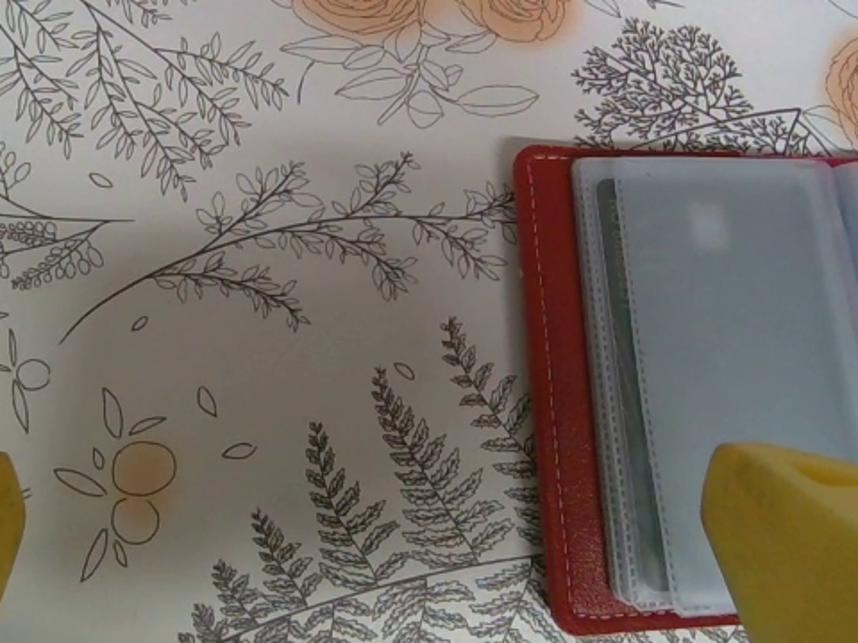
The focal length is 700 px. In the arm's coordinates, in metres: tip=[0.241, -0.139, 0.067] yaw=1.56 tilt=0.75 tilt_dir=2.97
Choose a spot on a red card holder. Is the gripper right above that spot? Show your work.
Red card holder: at (585, 606)
Spot straight below the gripper: (325, 461)
Error right in the picture ≈ 0.052 m
Error up in the picture ≈ -0.028 m
Picture right, in the arm's axes = (cos(yaw), sin(yaw)) = (cos(1.56), sin(1.56)) = (0.011, 1.000)
Picture up, in the arm's axes = (-sin(yaw), cos(yaw)) = (-1.000, 0.011)
Move = error right × picture right + error up × picture up = 0.052 × (0.011, 1.000) + (-0.028) × (-1.000, 0.011) = (0.029, 0.052) m
New position = tip + move = (0.241, -0.139) + (0.029, 0.052) = (0.270, -0.087) m
Length of the move = √(0.029² + 0.052²) = 0.060 m
Lined up (within 0.02 m)? 0.060 ≥ 0.02, so no
